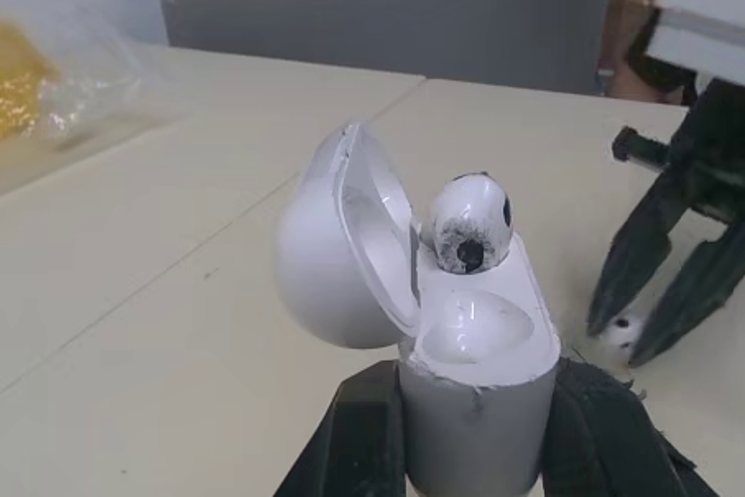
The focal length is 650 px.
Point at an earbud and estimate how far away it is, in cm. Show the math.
Position in the image: (471, 211)
Endpoints: (471, 175), (471, 272)
Size in pixels = 272 − 175 = 97 px
Actual size ≈ 1.4 cm
Distance = focal length × actual size ÷ size in pixels = 650 × 1.4 ÷ 97 = 9.4 cm
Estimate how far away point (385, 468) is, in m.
0.068
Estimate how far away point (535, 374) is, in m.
0.076
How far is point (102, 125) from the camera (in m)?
0.507
